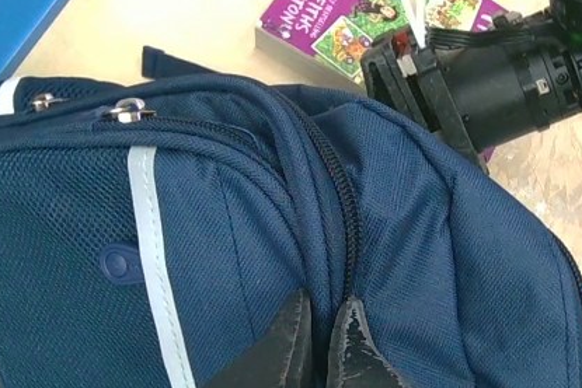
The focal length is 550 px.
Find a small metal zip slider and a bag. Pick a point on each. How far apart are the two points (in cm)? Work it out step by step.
Small metal zip slider: at (129, 109), depth ≈ 16.2 cm
Bag: at (104, 238), depth ≈ 15.3 cm
Difference across the image ≈ 3.8 cm
Depth difference = 16.2 − 15.3 = 0.9 cm
Total distance = √(difference across the image² + depth difference²) = √(3.8² + 0.9²) = 3.9 cm
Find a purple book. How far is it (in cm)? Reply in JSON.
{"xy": [323, 21], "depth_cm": 40.7}
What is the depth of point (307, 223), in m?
0.144
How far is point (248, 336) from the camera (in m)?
0.149
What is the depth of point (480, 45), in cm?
27.2
